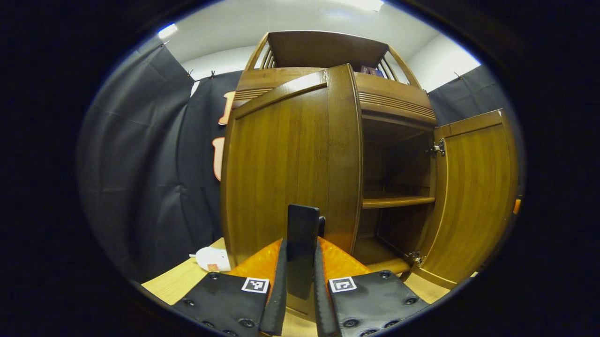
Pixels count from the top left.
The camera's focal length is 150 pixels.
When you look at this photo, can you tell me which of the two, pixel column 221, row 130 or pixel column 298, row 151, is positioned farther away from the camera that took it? pixel column 221, row 130
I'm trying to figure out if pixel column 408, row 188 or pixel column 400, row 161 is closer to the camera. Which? pixel column 408, row 188
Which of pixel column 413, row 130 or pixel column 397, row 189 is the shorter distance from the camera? pixel column 413, row 130
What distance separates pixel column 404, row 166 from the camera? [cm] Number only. 46.4
